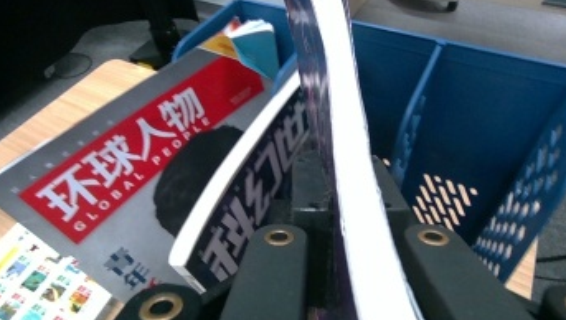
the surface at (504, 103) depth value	23.7 cm
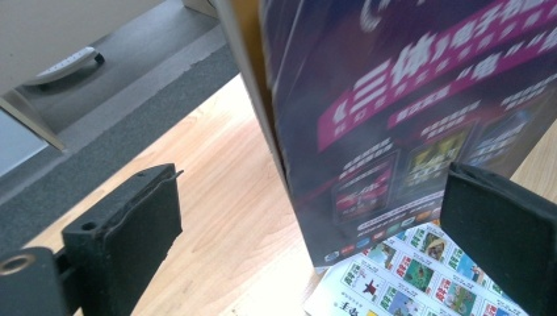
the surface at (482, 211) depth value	6.5 cm
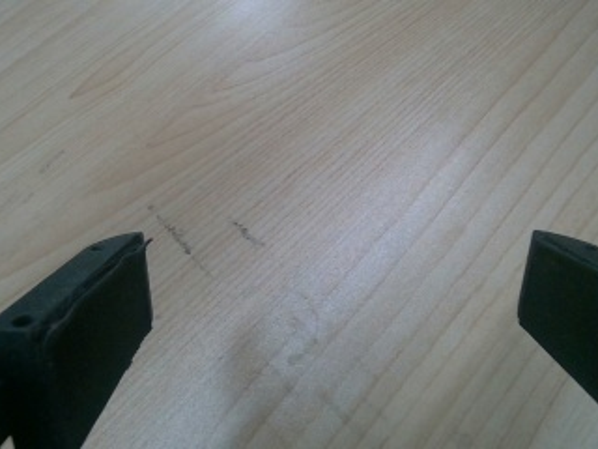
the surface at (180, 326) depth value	14.6 cm
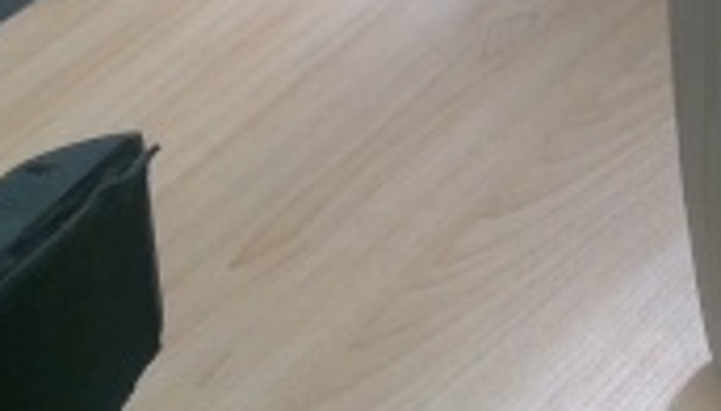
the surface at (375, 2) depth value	38.4 cm
